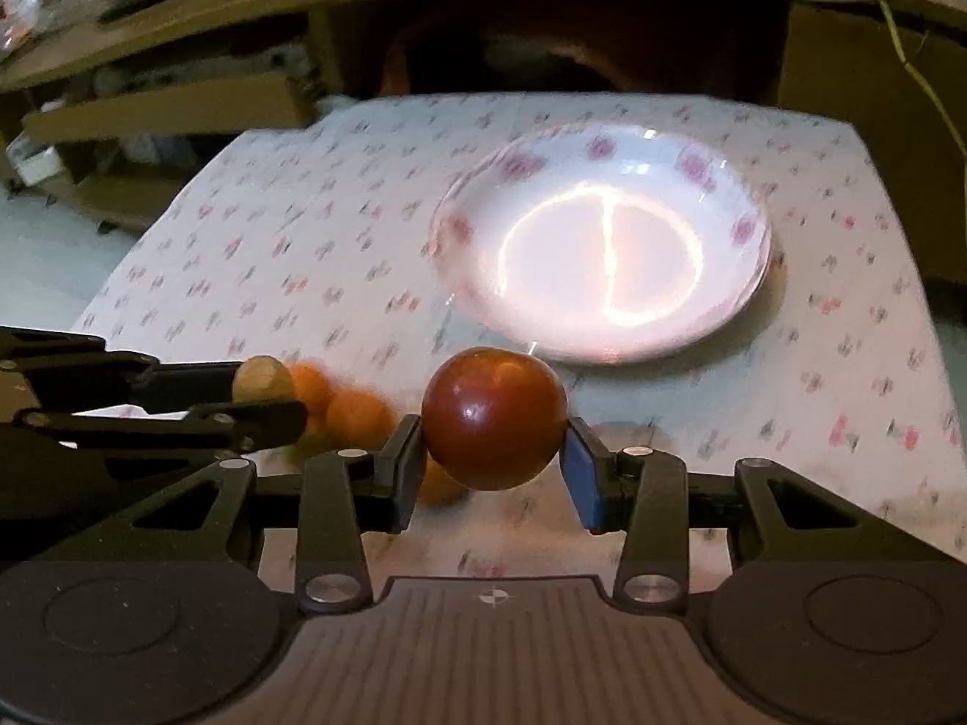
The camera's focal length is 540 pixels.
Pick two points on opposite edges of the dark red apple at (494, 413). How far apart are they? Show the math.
Actual size: about 3.6 cm
Edge pixels: (479, 491), (507, 350)
Size in the image = sqrt((507 - 479)^2 + (491 - 350)^2) = 144 px
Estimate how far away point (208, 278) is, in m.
0.341
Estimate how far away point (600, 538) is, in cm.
19.7
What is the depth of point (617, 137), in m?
0.330
